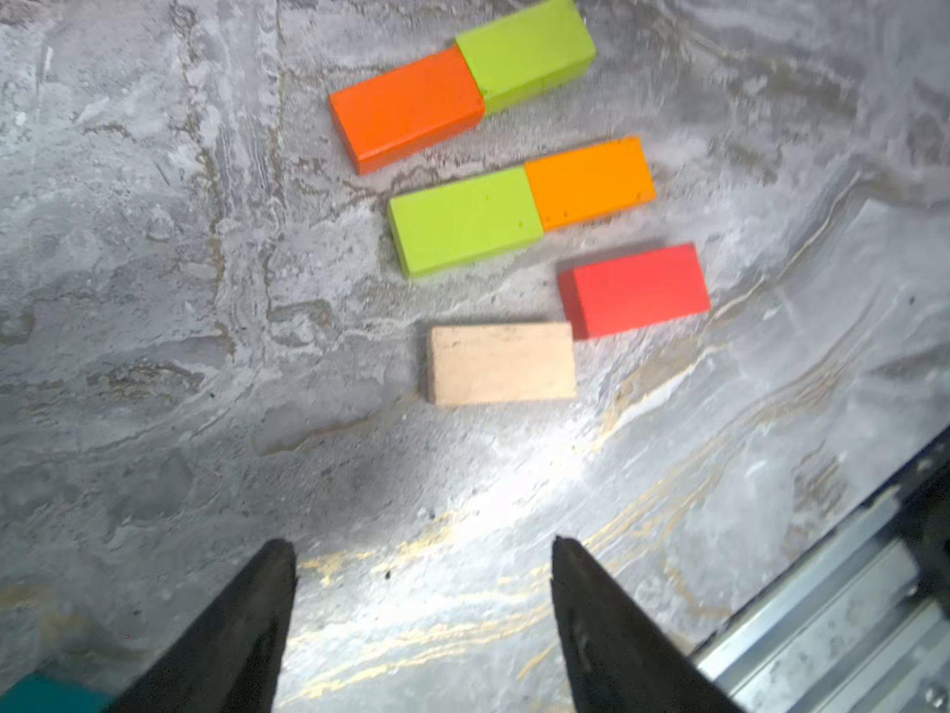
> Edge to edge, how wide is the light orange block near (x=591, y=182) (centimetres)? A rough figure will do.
3
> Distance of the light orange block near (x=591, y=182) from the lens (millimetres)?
173
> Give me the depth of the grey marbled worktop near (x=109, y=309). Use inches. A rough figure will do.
6
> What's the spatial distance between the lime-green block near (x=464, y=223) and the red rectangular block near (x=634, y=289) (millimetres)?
78
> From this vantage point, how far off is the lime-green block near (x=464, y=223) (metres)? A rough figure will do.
0.16
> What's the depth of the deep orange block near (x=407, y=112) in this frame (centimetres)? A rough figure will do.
17
